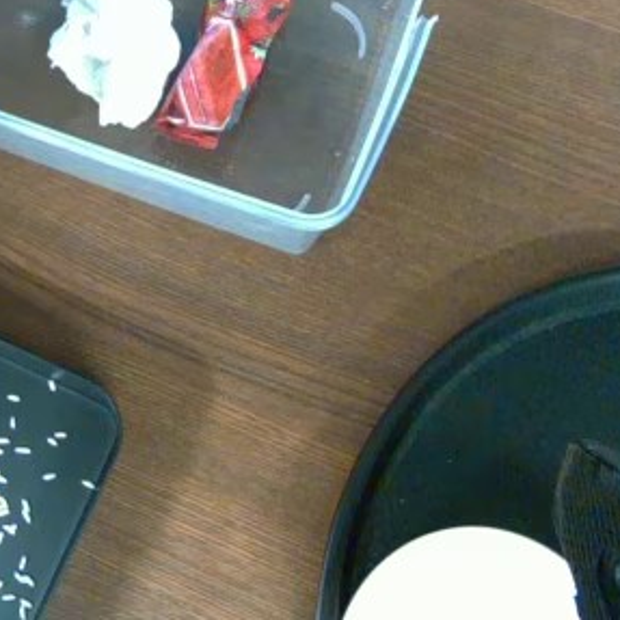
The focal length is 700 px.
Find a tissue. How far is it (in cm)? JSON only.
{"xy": [117, 46], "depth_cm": 37.3}
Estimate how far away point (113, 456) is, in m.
0.35
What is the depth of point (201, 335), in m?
0.37
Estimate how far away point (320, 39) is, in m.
0.41
